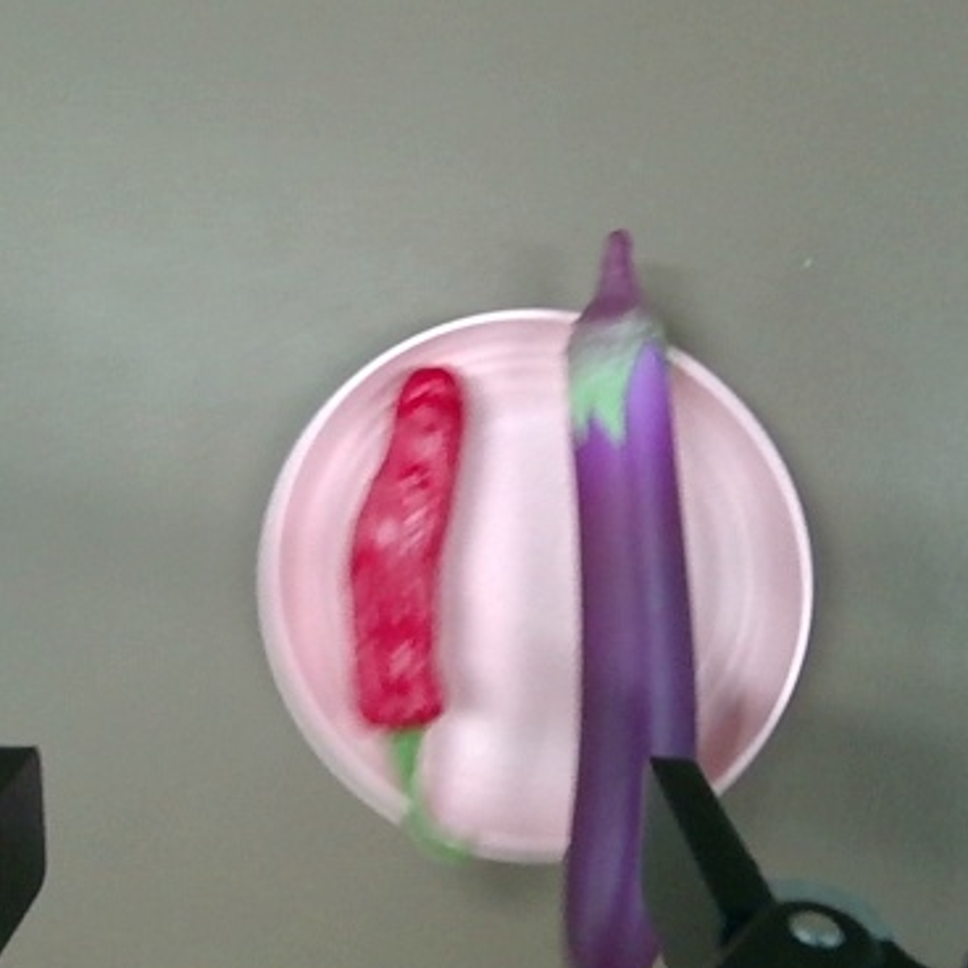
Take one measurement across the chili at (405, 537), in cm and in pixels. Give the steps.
Physical size ~ 15.4 cm
Edges: (400, 781), (410, 373)
Size in the image = sqrt((410 - 400)**2 + (781 - 373)**2) = 408 px
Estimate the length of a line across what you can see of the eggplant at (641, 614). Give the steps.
Physical size ~ 3.5 cm
Edges: (583, 614), (691, 614)
Size in the image = 691 - 583 = 108 px
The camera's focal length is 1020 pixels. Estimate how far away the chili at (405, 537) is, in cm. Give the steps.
Depth = focal length * physical size / size in the image = 1020 * 15.4 / 408 = 38.5 cm
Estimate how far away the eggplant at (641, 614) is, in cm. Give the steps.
Depth = focal length * physical size / size in the image = 1020 * 3.5 / 108 = 33.1 cm
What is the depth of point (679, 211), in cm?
39.1
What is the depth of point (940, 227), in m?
0.37
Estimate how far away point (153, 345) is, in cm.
43.0
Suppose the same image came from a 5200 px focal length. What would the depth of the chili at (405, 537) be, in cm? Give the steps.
Depth = focal length * physical size / size in the image = 5200 * 15.4 / 408 = 196.3 cm
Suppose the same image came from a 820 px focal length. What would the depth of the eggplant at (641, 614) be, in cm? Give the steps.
Depth = focal length * physical size / size in the image = 820 * 3.5 / 108 = 26.6 cm
